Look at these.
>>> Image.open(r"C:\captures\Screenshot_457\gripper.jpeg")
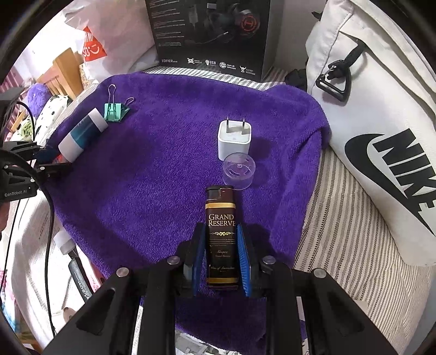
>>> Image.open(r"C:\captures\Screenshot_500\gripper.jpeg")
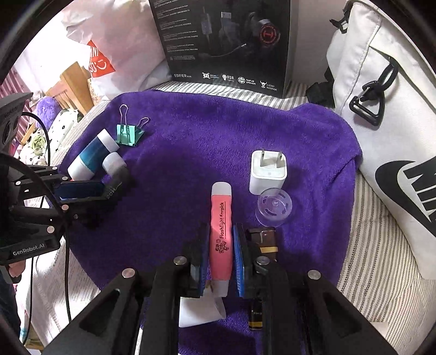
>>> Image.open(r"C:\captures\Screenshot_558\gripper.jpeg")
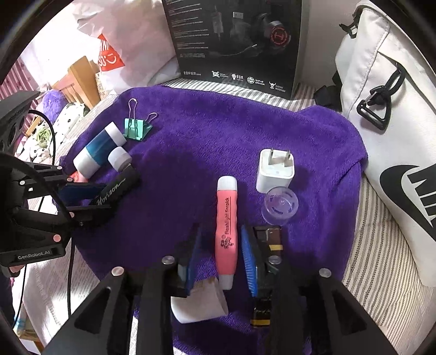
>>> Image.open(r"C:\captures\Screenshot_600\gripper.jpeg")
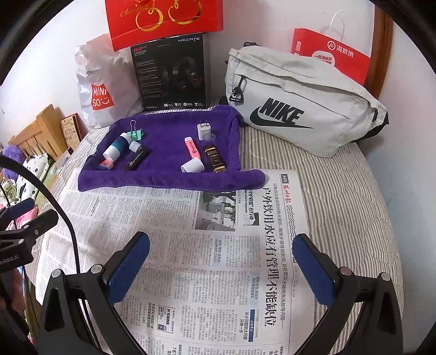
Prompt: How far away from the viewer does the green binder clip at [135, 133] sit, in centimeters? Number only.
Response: 36.6

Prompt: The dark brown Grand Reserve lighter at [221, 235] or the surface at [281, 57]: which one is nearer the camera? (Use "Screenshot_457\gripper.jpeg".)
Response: dark brown Grand Reserve lighter at [221, 235]

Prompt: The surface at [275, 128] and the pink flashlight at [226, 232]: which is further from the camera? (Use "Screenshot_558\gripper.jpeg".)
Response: surface at [275, 128]

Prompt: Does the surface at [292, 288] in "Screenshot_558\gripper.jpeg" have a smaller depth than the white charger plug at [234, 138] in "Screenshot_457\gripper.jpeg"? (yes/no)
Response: Yes.

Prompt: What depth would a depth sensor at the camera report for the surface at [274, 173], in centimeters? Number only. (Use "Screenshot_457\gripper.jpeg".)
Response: 14.7

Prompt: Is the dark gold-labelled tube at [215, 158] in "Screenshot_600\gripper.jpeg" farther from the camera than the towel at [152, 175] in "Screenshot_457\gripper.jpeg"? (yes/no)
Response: Yes.

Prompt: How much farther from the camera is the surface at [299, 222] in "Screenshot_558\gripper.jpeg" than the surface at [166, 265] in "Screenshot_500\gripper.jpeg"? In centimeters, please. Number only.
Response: 5.3

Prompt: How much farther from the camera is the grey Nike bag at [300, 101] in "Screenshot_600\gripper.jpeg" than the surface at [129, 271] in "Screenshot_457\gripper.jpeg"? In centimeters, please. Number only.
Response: 22.0

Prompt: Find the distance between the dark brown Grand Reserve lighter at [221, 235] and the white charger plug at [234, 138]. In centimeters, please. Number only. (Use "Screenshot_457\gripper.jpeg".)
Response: 7.6

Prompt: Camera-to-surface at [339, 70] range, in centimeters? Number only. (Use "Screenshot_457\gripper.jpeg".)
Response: 9.3

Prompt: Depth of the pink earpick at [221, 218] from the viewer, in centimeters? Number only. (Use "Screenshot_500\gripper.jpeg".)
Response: 12.0

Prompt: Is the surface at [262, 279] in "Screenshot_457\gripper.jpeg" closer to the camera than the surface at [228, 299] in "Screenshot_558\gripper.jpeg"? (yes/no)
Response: Yes.

